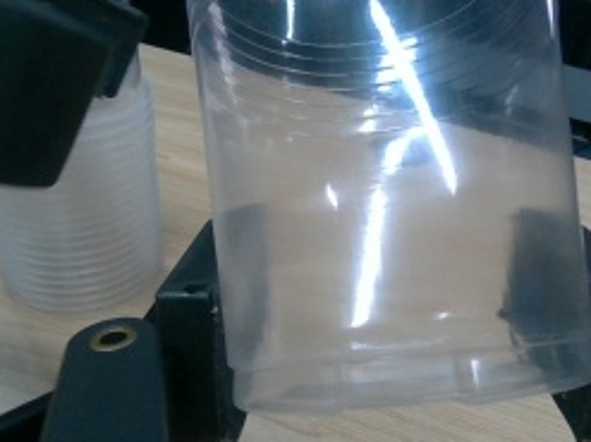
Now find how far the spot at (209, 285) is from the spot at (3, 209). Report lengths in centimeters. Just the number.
16.7
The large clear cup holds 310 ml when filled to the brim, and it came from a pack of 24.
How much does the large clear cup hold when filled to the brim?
The large clear cup holds 310 ml when filled to the brim.
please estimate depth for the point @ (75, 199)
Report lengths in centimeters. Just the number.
20.7
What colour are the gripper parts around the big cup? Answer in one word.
Black
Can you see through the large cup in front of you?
Yes, it's see-through.
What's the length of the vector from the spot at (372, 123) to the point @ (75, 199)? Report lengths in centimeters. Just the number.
16.7
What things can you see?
I can see a large clear plastic cup, a smaller ribbed translucent cup, black gripper parts and a light wood-look surface.
